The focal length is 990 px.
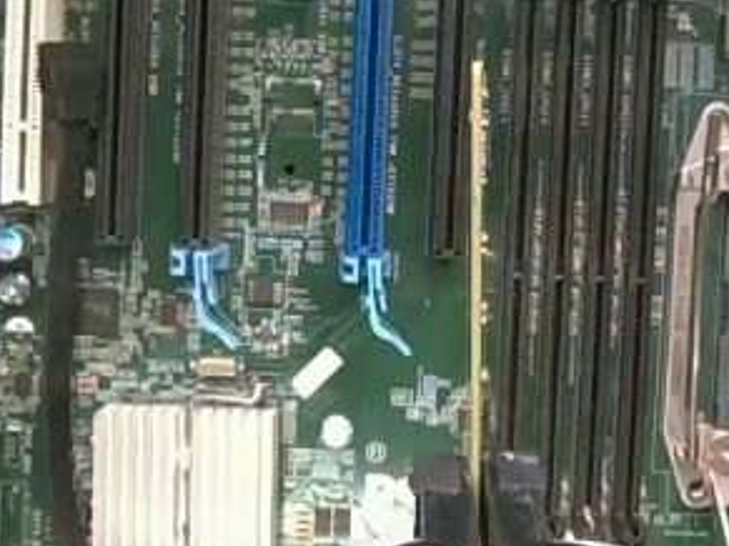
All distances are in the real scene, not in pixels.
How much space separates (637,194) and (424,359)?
6.8 centimetres

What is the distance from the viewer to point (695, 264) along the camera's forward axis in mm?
243

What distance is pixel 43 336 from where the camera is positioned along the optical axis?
0.814ft

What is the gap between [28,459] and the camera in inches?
10.23

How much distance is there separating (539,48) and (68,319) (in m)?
0.135

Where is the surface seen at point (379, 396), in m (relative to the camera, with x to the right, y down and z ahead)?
(0.004, 0.031, 0.254)

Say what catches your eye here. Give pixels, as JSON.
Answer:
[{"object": "ram", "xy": [482, 304]}]

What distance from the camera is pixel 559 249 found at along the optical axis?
24.5 centimetres

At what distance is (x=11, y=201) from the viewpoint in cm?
23.7

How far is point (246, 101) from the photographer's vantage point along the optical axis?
24.7 cm

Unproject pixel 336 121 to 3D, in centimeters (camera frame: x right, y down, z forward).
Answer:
(-0.7, -3.8, 24.6)

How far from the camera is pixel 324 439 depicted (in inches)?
10.04

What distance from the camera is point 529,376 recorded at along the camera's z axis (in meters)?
0.249

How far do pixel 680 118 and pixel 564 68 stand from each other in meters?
0.032

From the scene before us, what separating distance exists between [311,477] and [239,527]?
0.021m
